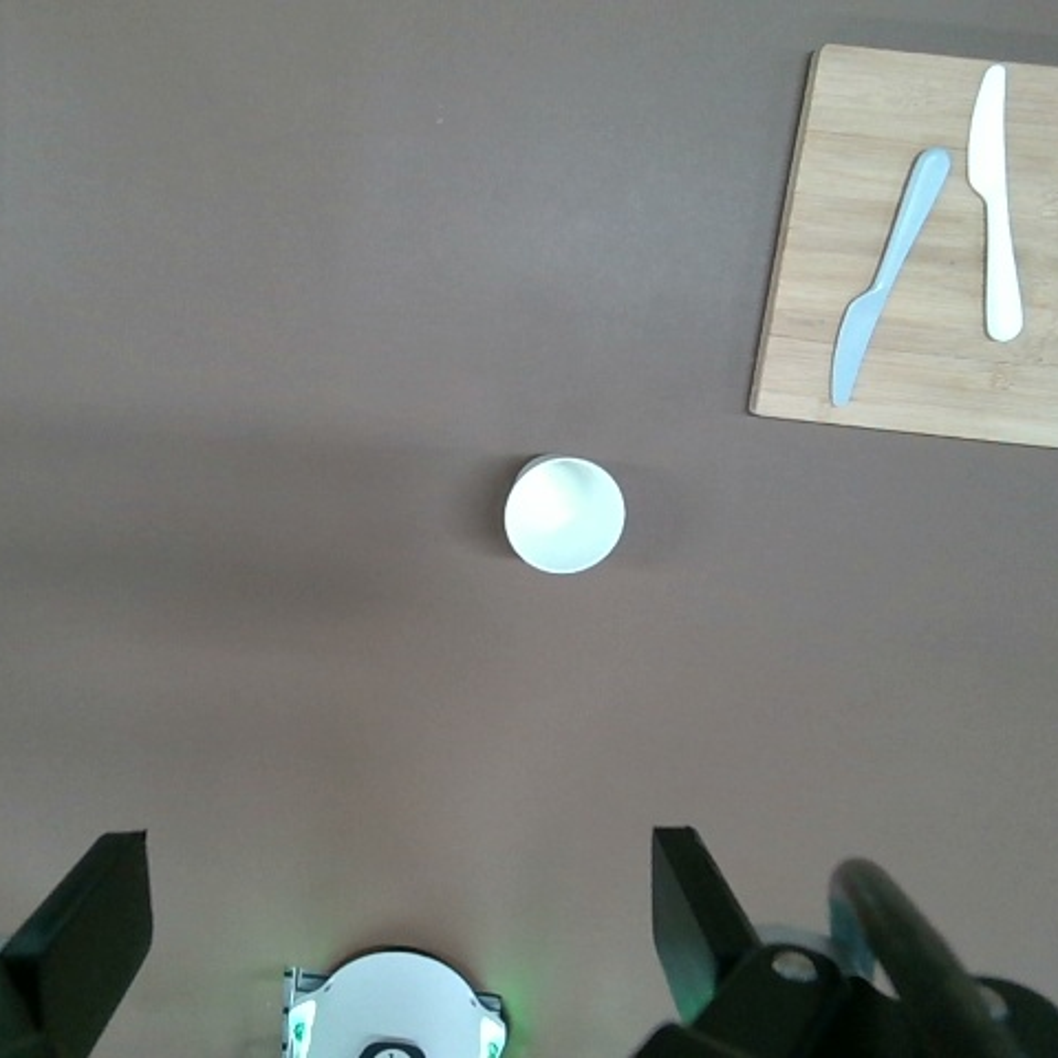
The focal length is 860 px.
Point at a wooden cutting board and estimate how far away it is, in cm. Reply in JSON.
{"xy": [915, 351], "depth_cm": 58.7}
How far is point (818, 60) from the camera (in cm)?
54.8
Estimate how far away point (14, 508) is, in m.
0.632
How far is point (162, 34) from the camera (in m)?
0.555
